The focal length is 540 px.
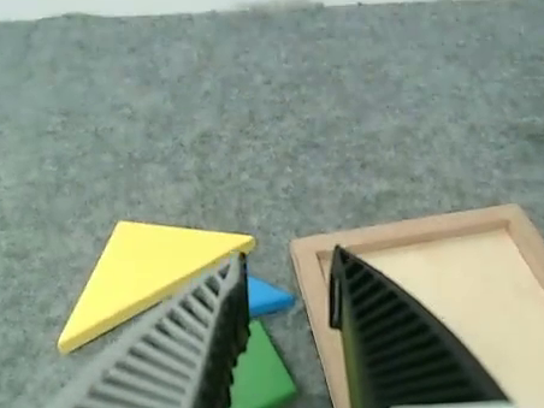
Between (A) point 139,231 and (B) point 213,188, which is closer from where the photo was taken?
(A) point 139,231

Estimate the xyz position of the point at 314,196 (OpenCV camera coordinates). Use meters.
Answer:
(0.023, -0.004, 0.294)

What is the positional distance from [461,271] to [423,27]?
0.239m

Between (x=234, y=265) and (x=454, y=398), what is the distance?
0.055 meters

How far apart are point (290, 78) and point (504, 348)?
0.222 metres

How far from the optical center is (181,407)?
0.083 meters

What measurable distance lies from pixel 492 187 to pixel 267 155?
0.129 m

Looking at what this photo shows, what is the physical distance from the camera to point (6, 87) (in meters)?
0.368

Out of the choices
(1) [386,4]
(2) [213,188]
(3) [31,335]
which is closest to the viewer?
(3) [31,335]

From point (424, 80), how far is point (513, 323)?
7.52 inches

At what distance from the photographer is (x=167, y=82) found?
37.0 centimetres

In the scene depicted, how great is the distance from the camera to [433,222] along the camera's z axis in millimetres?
270

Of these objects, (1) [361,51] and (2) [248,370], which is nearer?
(2) [248,370]

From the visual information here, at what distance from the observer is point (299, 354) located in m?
0.231

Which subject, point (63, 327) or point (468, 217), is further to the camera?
point (468, 217)

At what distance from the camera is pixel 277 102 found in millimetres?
353

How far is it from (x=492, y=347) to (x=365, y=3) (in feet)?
1.040

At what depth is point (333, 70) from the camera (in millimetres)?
378

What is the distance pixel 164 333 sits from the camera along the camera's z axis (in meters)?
0.100

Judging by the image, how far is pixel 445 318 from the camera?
0.788ft

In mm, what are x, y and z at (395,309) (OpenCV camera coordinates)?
(24, 21, 106)

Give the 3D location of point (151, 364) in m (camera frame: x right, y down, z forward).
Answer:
(-0.020, 0.026, 0.092)

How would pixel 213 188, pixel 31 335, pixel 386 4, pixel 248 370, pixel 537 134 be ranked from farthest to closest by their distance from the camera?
pixel 386 4, pixel 537 134, pixel 213 188, pixel 31 335, pixel 248 370
